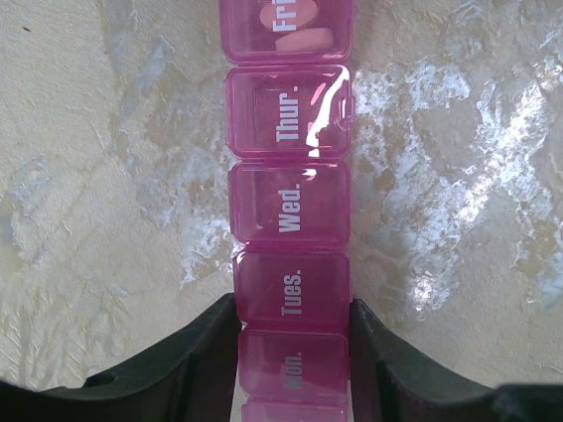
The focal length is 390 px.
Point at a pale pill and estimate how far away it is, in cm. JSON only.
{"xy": [313, 39], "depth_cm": 11.6}
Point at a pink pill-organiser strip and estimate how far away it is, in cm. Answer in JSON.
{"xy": [288, 91], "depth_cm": 11.8}
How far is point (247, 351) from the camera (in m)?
0.136
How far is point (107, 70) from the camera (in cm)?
14.3
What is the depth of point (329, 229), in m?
0.123
